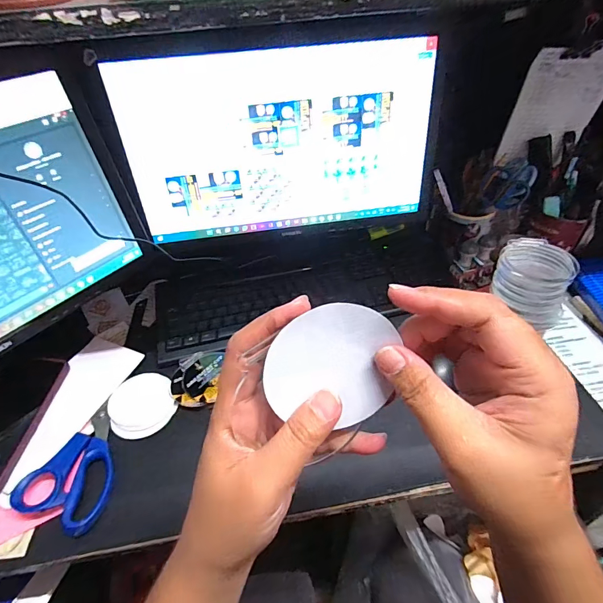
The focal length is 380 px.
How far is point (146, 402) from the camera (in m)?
0.48
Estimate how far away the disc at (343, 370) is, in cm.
19.6
